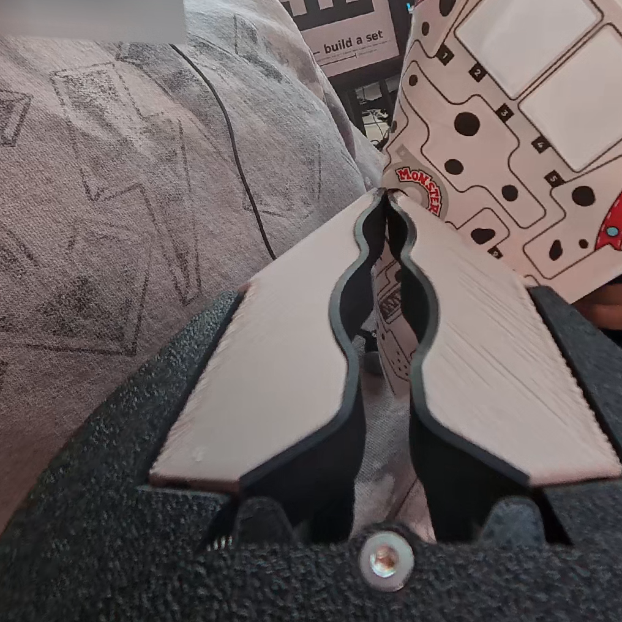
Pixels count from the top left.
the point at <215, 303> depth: 9.7 cm
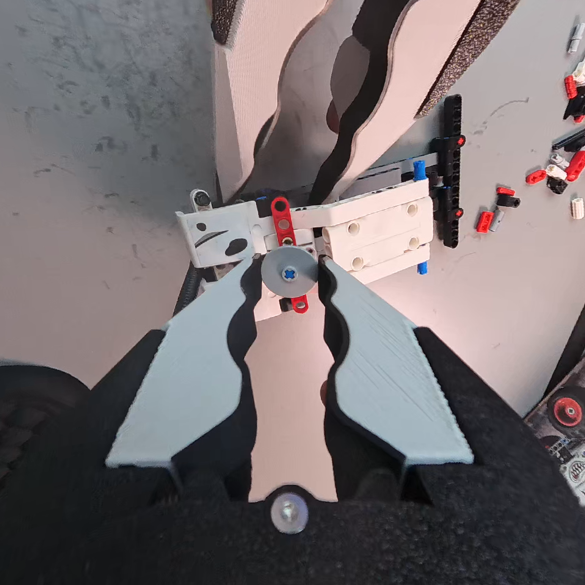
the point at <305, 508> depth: 5.2 cm
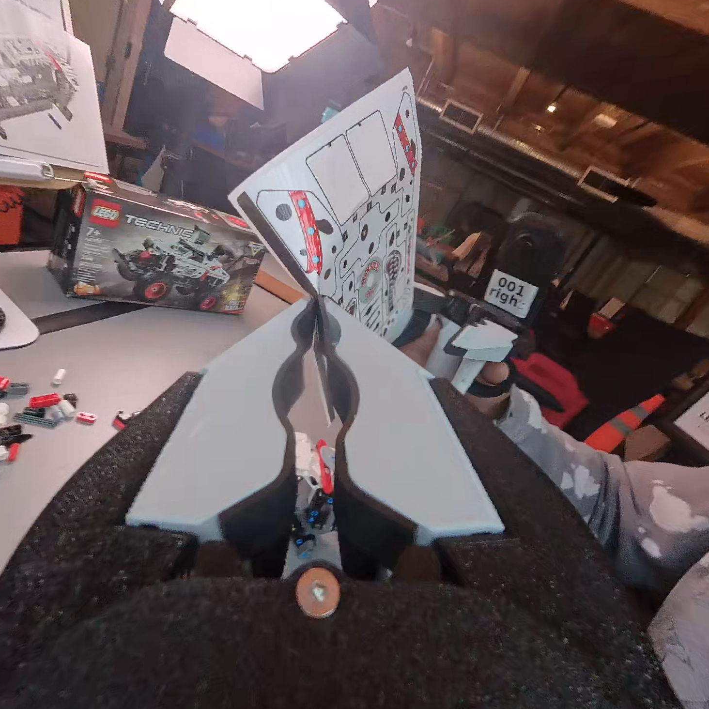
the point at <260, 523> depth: 7.0 cm
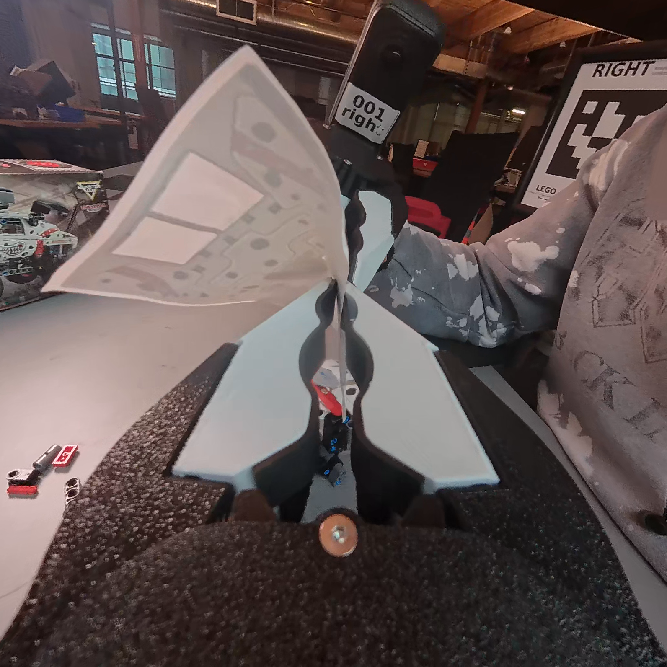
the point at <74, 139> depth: 317.8 cm
